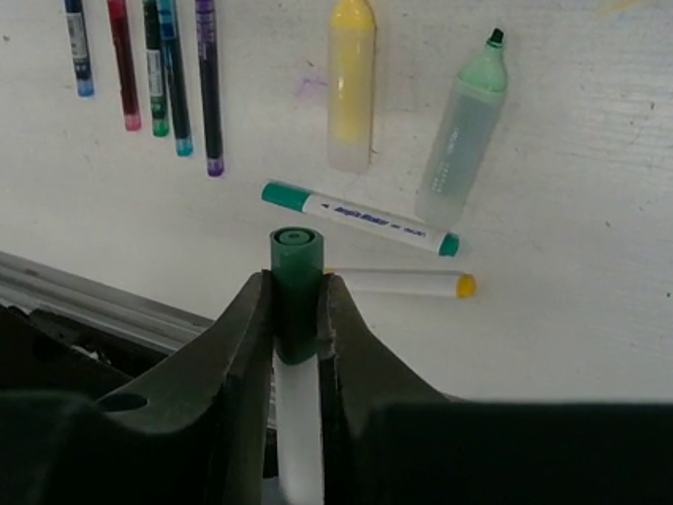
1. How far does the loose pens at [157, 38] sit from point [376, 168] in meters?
0.156 m
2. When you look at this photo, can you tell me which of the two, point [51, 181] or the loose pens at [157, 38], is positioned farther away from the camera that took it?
point [51, 181]
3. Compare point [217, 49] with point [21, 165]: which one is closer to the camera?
point [217, 49]
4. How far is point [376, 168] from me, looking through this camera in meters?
0.342 m
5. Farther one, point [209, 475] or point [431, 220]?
point [431, 220]
